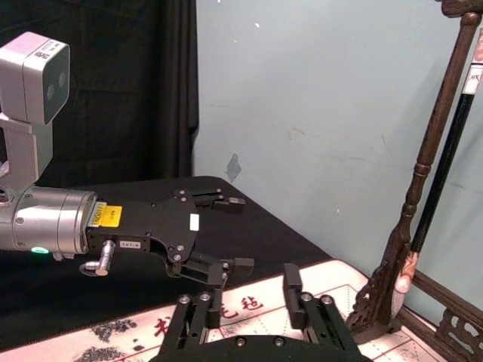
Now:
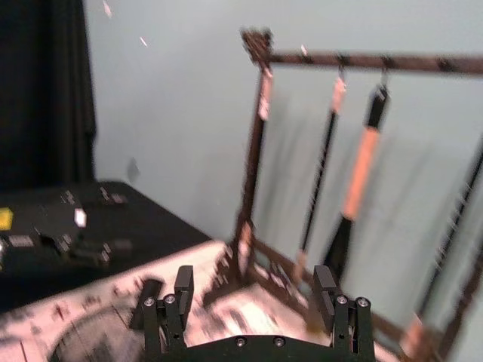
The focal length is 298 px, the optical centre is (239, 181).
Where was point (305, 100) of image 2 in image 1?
out of view
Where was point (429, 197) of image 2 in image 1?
out of view
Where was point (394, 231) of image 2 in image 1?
out of view
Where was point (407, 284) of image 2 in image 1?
out of view
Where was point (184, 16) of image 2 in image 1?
out of view
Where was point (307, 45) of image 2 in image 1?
out of view
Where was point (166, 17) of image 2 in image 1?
out of view
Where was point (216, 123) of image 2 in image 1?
[349, 113]
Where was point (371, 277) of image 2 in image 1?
out of view
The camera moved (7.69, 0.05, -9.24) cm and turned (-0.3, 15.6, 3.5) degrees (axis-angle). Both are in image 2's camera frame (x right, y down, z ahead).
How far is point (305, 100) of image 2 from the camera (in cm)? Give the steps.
In image 1: out of view, so can't triangulate
Depth ≈ 43.7 cm
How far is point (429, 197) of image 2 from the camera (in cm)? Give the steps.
In image 1: out of view, so can't triangulate
Depth ≈ 34.4 cm
